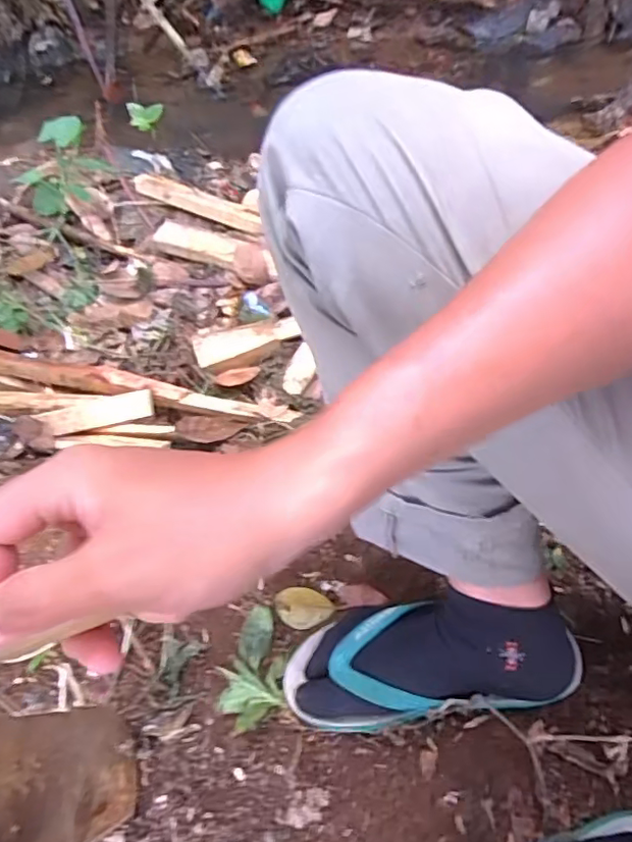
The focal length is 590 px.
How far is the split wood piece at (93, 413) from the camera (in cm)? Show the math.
Edge pixels: (34, 419), (152, 395)
Physical size ≈ 18.1 cm
Apparent size = √((152 − 34)² + (419 − 395)²) = 120 px
Distance = focal length × physical size ÷ apparent size = 590 × 18.1 ÷ 120 = 89.0 cm
